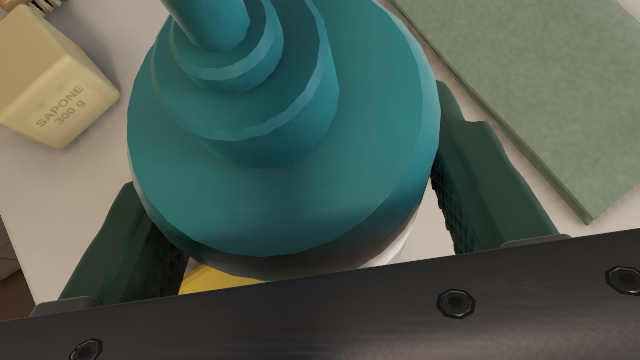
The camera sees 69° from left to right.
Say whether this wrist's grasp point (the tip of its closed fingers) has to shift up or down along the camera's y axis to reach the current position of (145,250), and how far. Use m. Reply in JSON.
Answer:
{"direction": "down", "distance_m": 0.032}

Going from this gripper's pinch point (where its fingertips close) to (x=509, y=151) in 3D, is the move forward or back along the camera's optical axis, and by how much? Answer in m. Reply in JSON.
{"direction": "forward", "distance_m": 0.159}

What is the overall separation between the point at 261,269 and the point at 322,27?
0.148 ft

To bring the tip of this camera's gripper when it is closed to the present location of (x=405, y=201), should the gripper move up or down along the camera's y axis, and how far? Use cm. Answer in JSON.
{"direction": "down", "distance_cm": 2.0}

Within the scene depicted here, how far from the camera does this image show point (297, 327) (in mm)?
61

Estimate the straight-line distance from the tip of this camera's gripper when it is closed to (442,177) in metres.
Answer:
0.06

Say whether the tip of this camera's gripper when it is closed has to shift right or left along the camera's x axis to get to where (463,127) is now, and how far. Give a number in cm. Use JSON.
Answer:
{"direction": "right", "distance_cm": 4.0}

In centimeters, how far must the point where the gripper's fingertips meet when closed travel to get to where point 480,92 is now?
20.0

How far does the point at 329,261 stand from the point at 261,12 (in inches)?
1.82

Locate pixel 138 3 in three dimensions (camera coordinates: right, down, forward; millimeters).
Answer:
(-149, -145, 382)

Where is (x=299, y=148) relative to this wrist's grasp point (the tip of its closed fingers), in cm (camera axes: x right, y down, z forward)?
(0.1, 1.1, -7.1)

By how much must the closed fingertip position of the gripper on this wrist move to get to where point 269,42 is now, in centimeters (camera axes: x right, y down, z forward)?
(-0.3, -0.3, -8.8)

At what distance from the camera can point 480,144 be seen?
0.11 m

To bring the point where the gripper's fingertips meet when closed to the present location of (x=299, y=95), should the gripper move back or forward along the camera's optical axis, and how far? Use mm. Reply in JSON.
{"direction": "back", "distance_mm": 83}

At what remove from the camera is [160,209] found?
3.53 inches

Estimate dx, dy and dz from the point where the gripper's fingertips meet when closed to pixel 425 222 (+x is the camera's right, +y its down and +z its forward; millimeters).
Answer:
(74, 44, 155)

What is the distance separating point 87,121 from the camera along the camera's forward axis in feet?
1.16

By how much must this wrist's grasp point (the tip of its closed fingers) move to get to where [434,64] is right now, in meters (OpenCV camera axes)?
(0.086, -0.067, 0.181)

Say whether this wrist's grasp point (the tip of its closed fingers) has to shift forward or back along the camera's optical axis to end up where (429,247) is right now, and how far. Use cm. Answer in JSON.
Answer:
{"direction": "forward", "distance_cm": 15.1}

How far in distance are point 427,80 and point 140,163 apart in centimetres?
5.9
